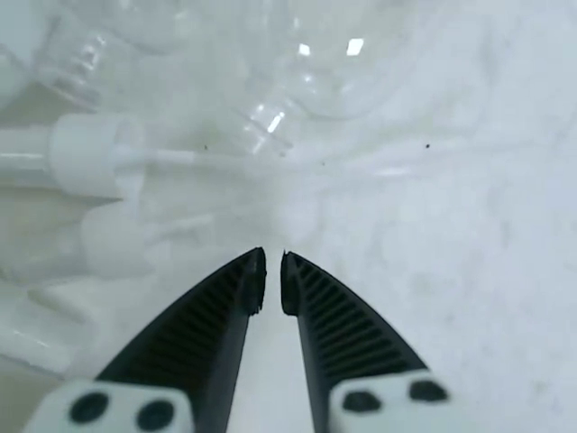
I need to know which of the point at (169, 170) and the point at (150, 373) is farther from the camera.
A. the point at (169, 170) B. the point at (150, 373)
A.

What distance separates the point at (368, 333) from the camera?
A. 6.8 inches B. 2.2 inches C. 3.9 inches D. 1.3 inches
C.

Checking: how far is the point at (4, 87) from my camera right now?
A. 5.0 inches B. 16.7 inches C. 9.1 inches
A.

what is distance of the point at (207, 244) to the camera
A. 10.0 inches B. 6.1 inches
B.

